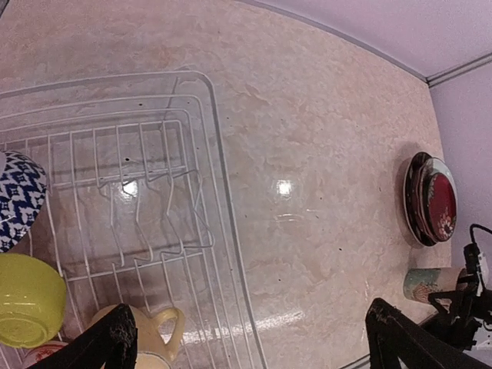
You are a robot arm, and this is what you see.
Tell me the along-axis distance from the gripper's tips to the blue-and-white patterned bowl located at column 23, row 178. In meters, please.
Still 0.107 m.
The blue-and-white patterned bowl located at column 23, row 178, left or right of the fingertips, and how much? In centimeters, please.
For the blue-and-white patterned bowl located at column 23, row 178: 20.0 cm to the left.
